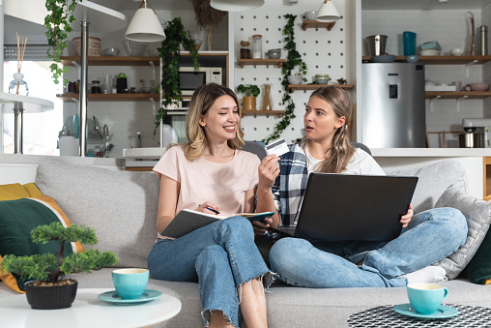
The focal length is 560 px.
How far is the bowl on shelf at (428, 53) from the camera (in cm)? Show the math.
Edges: (419, 52), (440, 52)
Actual size: about 25.0 cm
Size in pixels = 440 - 419 = 21 px
Distance from the camera = focal length * actual size / size in pixels = 560 * 25.0 / 21 = 666.7 cm
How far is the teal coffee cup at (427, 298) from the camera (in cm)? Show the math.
Edges: (407, 293), (448, 293)
Actual size: about 9.3 cm
Size in pixels = 448 - 407 = 41 px
Distance from the camera = focal length * actual size / size in pixels = 560 * 9.3 / 41 = 127.0 cm
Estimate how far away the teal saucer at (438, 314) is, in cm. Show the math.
Edges: (393, 309), (458, 312)
Actual size: about 15.0 cm
Size in pixels = sqrt((458 - 393)^2 + (312 - 309)^2) = 65 px
Distance from the camera = focal length * actual size / size in pixels = 560 * 15.0 / 65 = 129.2 cm
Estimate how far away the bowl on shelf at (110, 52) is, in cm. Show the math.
Edges: (102, 52), (119, 52)
Actual size: about 20.0 cm
Size in pixels = 119 - 102 = 17 px
Distance from the camera = focal length * actual size / size in pixels = 560 * 20.0 / 17 = 658.8 cm
